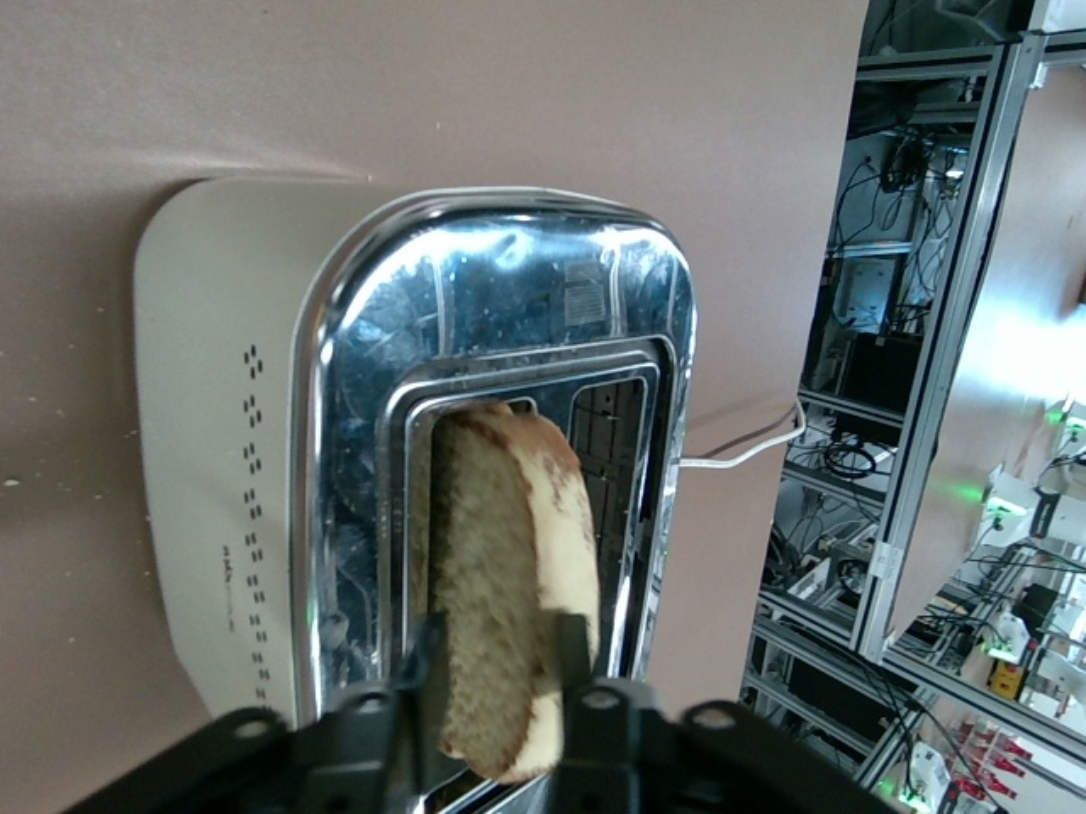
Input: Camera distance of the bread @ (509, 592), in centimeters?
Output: 16.1 centimeters from the camera.
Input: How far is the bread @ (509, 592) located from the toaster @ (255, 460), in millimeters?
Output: approx 75 millimeters
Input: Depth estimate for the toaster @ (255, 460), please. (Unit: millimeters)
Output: I'd estimate 172 millimeters.
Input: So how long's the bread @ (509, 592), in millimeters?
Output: Around 97 millimeters long.
